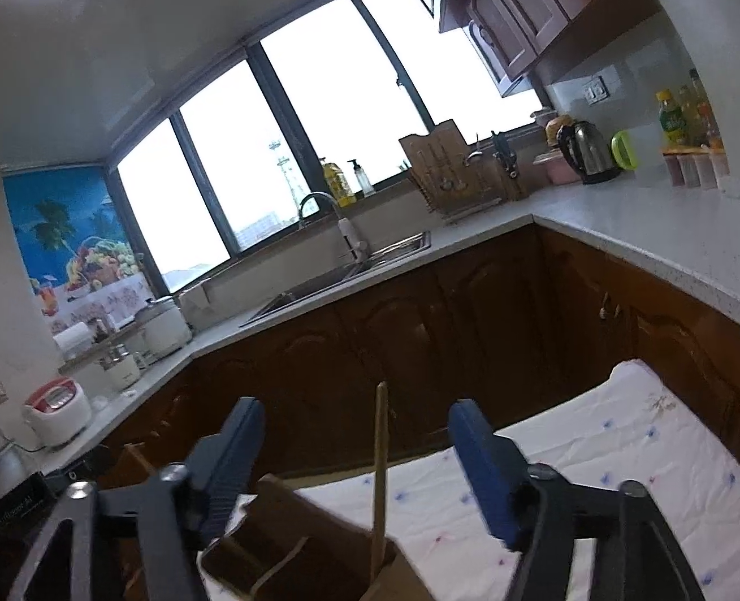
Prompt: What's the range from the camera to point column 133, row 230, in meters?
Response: Roughly 1.73 meters

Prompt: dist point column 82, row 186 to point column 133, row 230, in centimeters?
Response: Roughly 46 centimeters

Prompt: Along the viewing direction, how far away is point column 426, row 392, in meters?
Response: Roughly 1.10 meters

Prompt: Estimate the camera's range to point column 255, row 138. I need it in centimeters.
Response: Roughly 155 centimeters

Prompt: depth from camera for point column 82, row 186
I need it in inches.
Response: Roughly 57 inches

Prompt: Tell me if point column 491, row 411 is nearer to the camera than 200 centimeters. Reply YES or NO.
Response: YES

